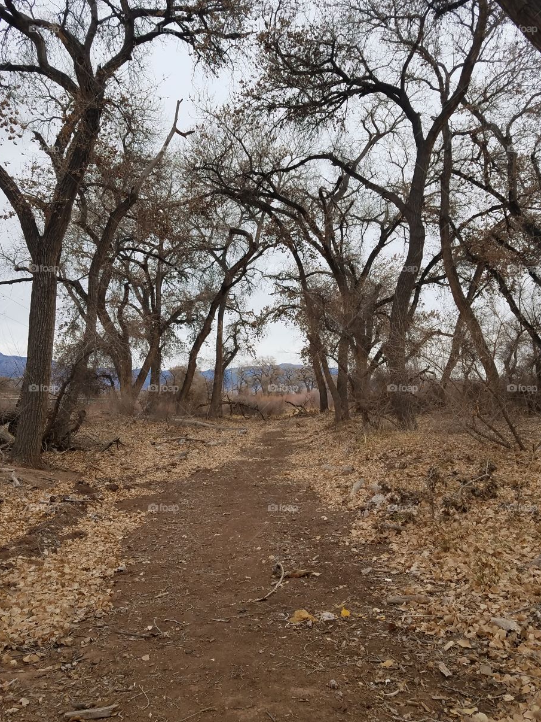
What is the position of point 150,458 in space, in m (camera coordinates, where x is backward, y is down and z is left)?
(-12.57, 2.53, 3.14)

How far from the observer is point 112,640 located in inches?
148

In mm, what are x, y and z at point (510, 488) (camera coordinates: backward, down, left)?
(-6370, 1680, -3183)

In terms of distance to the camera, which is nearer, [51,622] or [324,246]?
[51,622]

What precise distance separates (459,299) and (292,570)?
9355 millimetres

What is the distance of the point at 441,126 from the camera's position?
38.3 feet

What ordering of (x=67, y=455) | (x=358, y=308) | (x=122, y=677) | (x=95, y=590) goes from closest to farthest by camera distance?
(x=122, y=677)
(x=95, y=590)
(x=67, y=455)
(x=358, y=308)

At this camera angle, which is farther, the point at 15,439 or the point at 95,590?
the point at 15,439

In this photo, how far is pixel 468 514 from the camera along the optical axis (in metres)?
5.74

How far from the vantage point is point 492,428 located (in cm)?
765

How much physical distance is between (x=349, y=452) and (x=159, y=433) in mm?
8325

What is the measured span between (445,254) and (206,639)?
11234 millimetres

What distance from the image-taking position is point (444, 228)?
12452mm

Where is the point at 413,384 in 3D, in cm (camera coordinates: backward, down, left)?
(-1054, 50, -314)

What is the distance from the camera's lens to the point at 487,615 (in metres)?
3.58

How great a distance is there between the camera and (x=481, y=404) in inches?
307

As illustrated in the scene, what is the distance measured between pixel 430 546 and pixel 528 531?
3.27 ft

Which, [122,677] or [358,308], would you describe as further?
[358,308]

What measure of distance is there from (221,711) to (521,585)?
255 centimetres

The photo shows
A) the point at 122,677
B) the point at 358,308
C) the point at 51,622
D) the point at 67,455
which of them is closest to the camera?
the point at 122,677

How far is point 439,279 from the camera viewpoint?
19.7 meters

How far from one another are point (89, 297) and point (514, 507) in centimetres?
1062

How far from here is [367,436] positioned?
12052 millimetres
